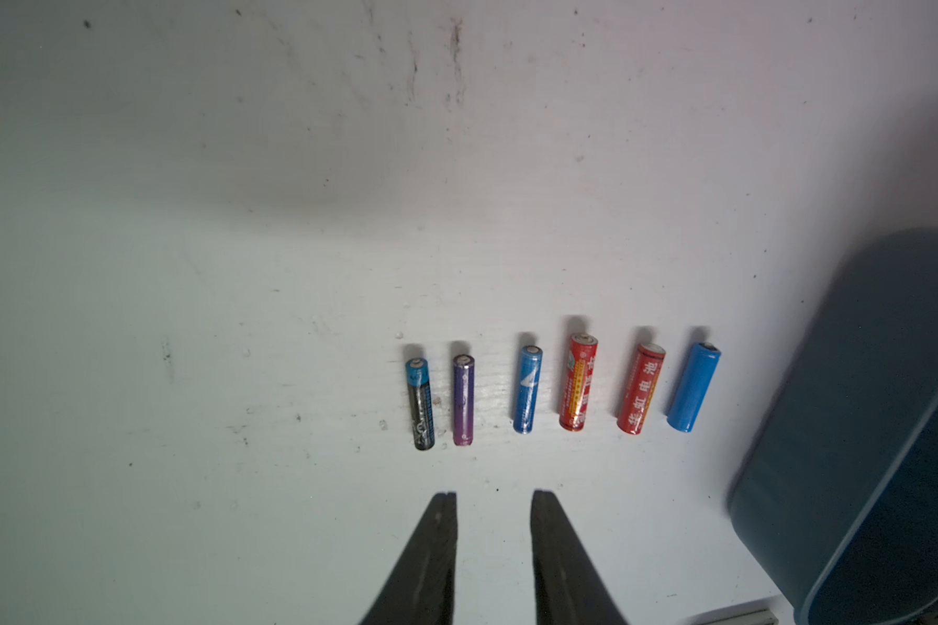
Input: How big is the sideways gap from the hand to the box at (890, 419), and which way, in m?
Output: 0.19 m right.
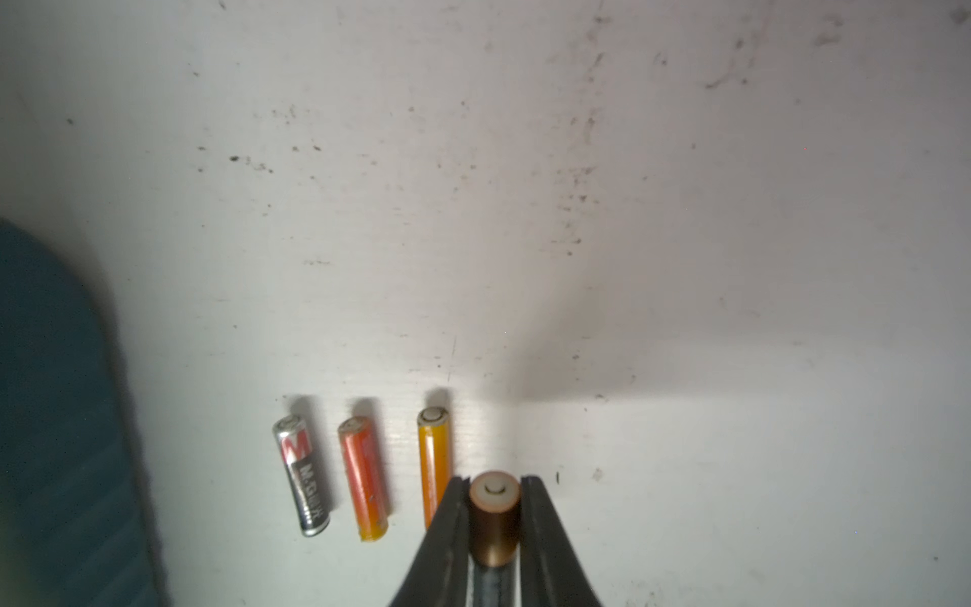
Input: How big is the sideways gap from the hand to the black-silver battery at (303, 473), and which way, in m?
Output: 0.06 m left.
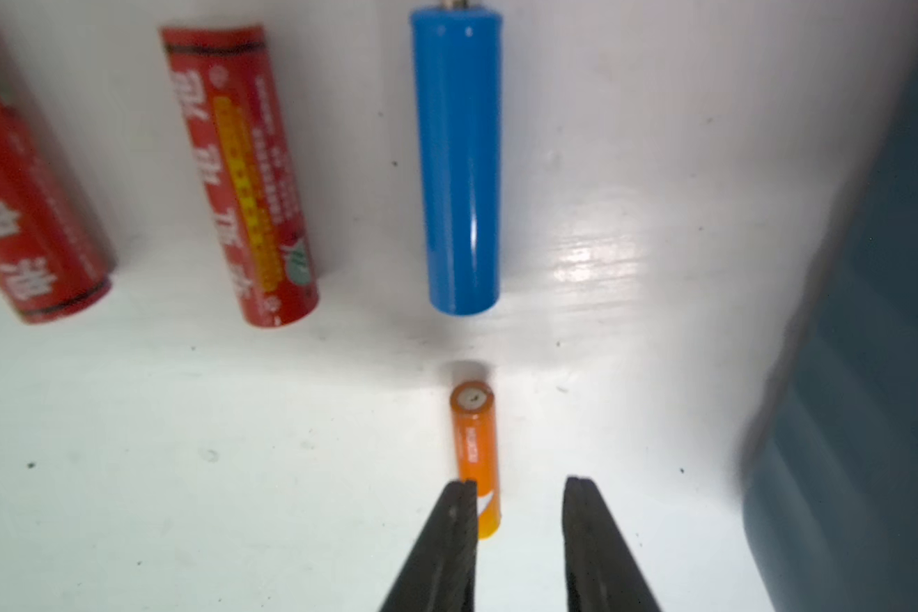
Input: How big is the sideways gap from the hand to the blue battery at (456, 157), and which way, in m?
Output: 0.01 m left.
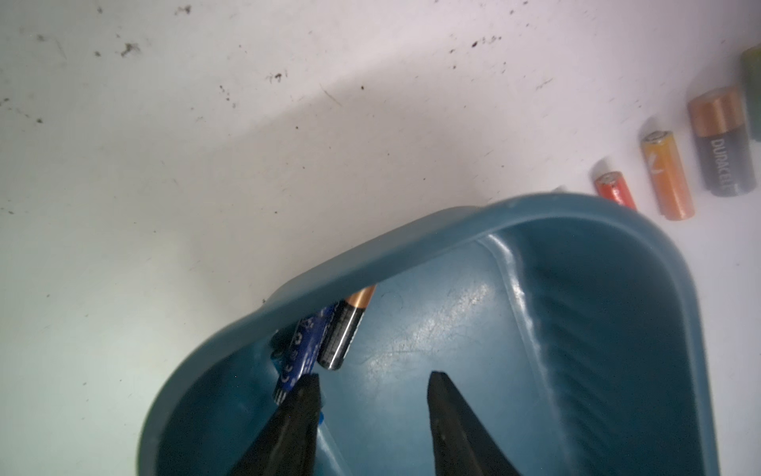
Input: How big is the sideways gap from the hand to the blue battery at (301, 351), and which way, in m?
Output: 0.03 m left.
